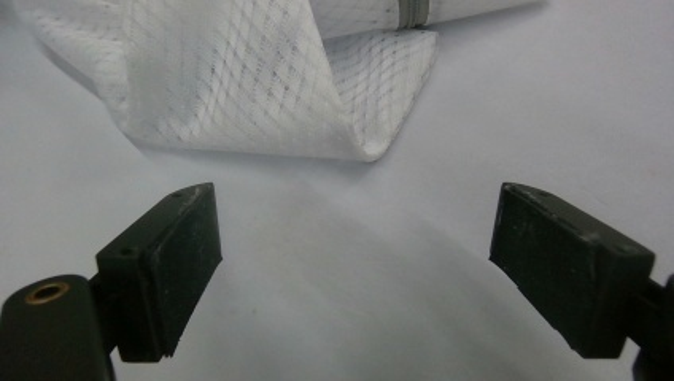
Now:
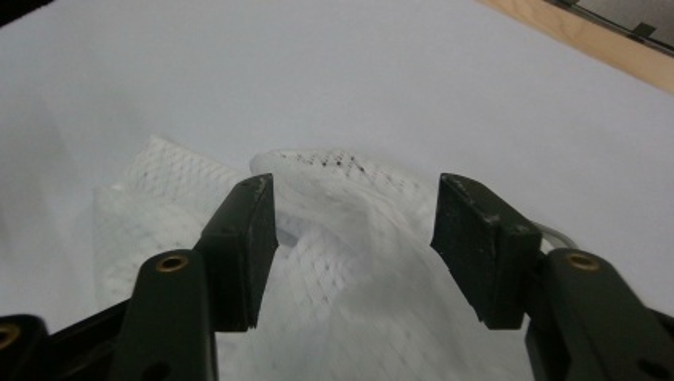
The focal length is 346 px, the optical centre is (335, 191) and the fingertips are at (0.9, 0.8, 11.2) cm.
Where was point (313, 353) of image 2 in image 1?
[189, 17]
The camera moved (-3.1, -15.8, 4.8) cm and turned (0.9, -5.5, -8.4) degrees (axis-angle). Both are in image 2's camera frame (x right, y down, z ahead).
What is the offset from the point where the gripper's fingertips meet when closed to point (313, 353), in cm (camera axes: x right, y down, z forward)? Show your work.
Same point in image 1: (189, 17)
Lens distortion: small
With the camera's turn undone = (189, 17) rotated by (-0.9, 5.5, 8.4) degrees = (253, 13)
Disparity in y = 13 − 353 = -340 px
Pixels from centre = 13 − 191 = -178 px
Depth = (focal length × move down − pixels from centre × move ahead) ÷ disparity = (346 × (-15.8) − (-178) × 4.8) ÷ (-340) = (-5466.8 − (-854.4)) ÷ (-340) = -4612.4 ÷ (-340) = 13.6 cm
Right of the camera = (x − centre x) × depth ÷ focal length = (313 − 335) × 13.6 ÷ 346 = -0.9 cm
Down from the camera = (y − centre y) × depth ÷ focal length = (353 − 191) × 13.6 ÷ 346 = 6.4 cm
From the fingertips = (right, down, depth) − fingertips = (-0.9, 6.4, 13.6) − (0.9, 0.8, 11.2) = (-1.8, 5.6, 2.4) cm
Is that point where the fingertips would close? no
